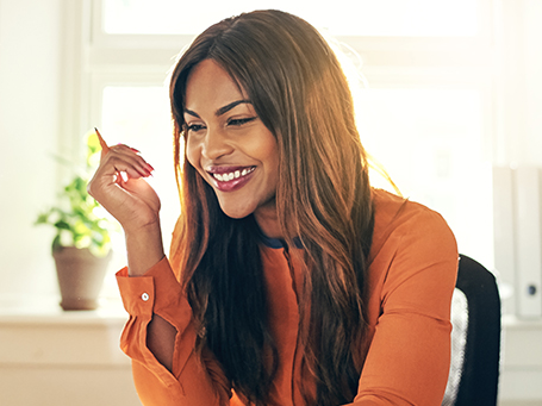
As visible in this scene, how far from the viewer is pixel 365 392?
0.85 m

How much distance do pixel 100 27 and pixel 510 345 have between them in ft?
5.35

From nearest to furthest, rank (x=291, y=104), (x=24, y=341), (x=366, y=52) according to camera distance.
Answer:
(x=291, y=104) → (x=24, y=341) → (x=366, y=52)

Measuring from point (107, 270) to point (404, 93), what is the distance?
113 cm

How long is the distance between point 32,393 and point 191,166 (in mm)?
1058

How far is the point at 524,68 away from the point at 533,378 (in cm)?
101

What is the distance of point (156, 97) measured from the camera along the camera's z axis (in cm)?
241

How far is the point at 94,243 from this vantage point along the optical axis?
2.05m

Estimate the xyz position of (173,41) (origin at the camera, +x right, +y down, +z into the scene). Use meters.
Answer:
(-0.33, -0.54, 2.40)

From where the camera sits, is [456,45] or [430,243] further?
[456,45]

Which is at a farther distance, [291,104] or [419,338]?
[291,104]

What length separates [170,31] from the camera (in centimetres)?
242

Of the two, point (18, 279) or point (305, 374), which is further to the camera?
point (18, 279)

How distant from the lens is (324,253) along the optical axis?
1037 millimetres

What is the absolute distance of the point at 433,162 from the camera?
94.8 inches

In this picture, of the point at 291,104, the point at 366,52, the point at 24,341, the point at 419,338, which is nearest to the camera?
the point at 419,338

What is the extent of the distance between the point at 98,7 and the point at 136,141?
473 millimetres

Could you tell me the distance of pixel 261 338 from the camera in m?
1.11

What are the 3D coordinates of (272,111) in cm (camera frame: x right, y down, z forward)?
(0, -13, 106)

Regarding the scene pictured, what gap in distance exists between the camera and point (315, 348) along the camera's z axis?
1.03m

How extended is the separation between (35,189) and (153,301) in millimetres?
1306

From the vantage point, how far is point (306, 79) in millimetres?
1070

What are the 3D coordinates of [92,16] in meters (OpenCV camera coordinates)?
(-0.61, -0.64, 2.42)
